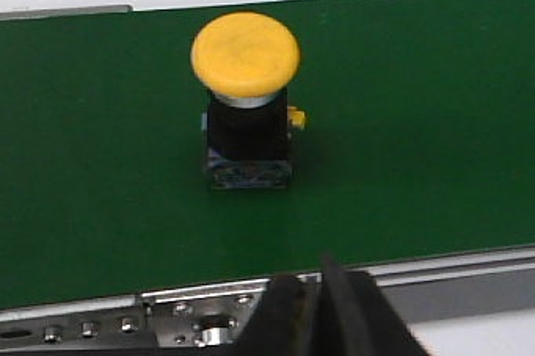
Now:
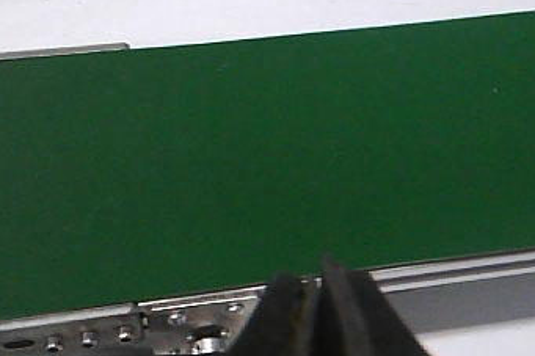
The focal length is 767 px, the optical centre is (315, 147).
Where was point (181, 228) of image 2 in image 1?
[187, 212]
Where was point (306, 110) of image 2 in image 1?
[322, 84]
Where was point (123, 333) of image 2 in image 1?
[125, 324]
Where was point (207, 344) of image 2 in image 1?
[215, 334]
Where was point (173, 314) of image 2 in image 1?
[179, 305]
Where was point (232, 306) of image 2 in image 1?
[242, 298]
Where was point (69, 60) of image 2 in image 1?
[68, 22]
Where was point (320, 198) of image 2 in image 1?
[336, 182]
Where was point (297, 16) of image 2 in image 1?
out of view
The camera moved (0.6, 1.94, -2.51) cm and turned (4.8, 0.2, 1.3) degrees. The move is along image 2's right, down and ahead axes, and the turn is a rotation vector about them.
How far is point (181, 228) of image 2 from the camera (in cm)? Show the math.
Same point in image 1: (187, 212)
Lens distortion: small
With the camera's turn undone = (187, 212) rotated by (-4.8, -0.2, -1.3) degrees = (185, 280)
Parallax in y = 280 - 228 = 52 px
Pixels from centre = 280 - 147 = 133 px
Depth = (focal length · move down - pixels from centre · move ahead) / parallax = (767 · 1.94 - 133 · (-2.51)) / 52 = (1487.98 - (-333.83)) / 52 = 1821.81 / 52 = 35.0 cm
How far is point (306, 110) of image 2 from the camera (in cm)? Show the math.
Same point in image 1: (322, 84)
Lens distortion: small
With the camera's turn undone = (322, 84) rotated by (-4.8, -0.2, -1.3) degrees = (319, 148)
Parallax in y = 148 - 110 = 38 px
Pixels from centre = 148 - 147 = 1 px
Depth = (focal length · move down - pixels from centre · move ahead) / parallax = (767 · 1.94 - 1 · (-2.51)) / 38 = (1487.98 - (-2.51)) / 38 = 1490.49 / 38 = 39.2 cm
